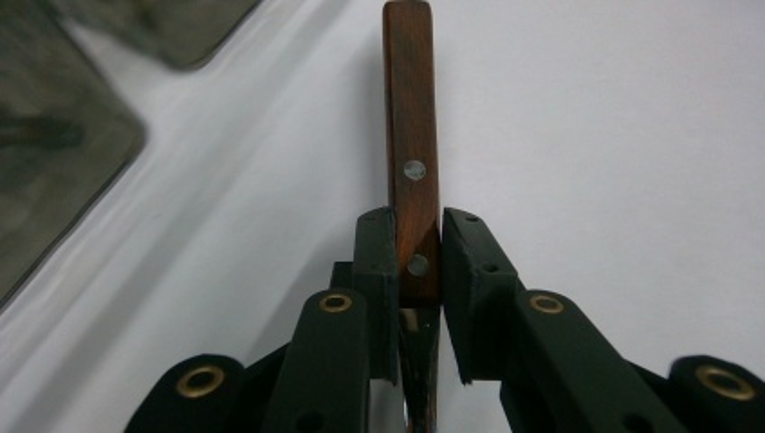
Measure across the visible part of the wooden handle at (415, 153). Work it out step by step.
True size ≈ 1.1 cm
Edges: (389, 155), (436, 153)
Size in pixels = √((436 − 389)² + (155 − 153)²) = 47 px
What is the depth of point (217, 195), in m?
0.123
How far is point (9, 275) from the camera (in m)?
0.103
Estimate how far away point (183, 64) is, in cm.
13.6
